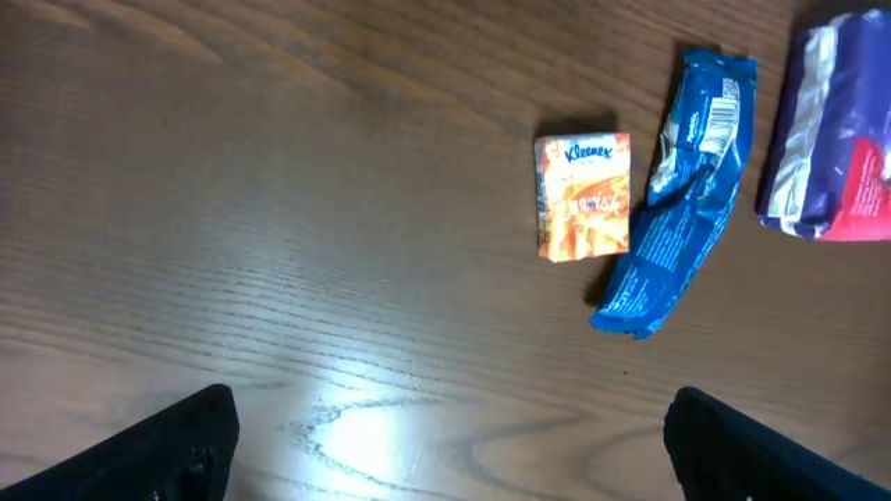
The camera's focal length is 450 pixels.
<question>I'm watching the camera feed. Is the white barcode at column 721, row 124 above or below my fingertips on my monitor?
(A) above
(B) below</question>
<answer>(A) above</answer>
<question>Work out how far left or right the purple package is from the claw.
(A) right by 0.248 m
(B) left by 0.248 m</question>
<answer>(A) right by 0.248 m</answer>
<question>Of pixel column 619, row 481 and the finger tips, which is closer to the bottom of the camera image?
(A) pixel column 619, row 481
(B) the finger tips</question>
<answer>(A) pixel column 619, row 481</answer>
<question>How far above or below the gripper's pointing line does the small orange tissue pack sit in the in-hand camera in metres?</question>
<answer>up by 0.004 m</answer>
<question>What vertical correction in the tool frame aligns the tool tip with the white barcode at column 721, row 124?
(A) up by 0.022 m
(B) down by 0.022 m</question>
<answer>(A) up by 0.022 m</answer>
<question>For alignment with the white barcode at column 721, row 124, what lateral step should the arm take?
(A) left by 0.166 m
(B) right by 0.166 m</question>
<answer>(B) right by 0.166 m</answer>
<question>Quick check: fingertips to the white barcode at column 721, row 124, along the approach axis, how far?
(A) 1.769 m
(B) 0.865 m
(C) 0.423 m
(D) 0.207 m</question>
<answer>(D) 0.207 m</answer>
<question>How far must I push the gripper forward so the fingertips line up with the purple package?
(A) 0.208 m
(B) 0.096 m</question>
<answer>(A) 0.208 m</answer>
